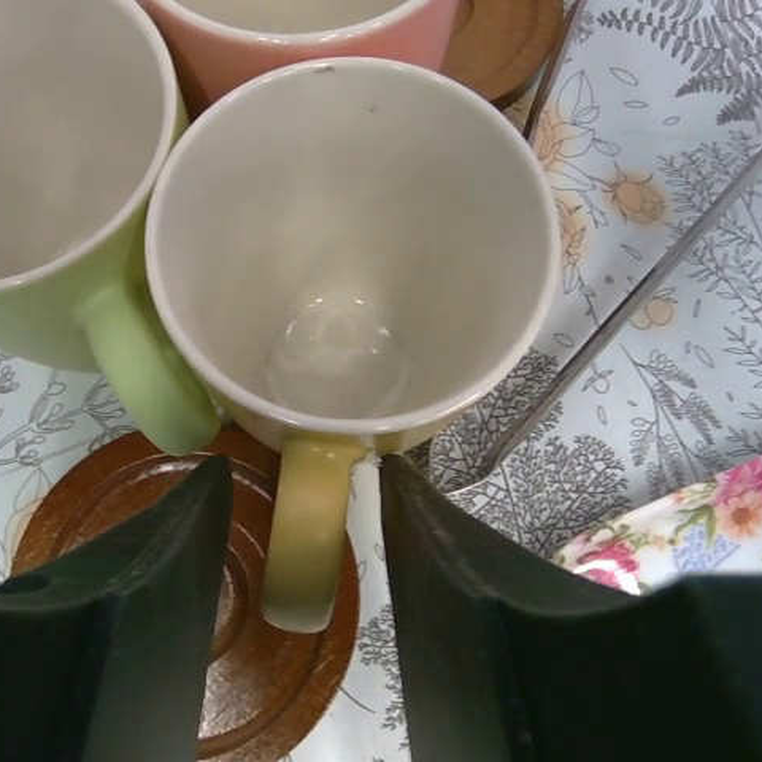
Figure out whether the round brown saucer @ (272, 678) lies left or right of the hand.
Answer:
left
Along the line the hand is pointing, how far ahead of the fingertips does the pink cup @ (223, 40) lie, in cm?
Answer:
6.2 centimetres
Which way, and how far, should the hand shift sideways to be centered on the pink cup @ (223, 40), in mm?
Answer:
left: 18 millimetres
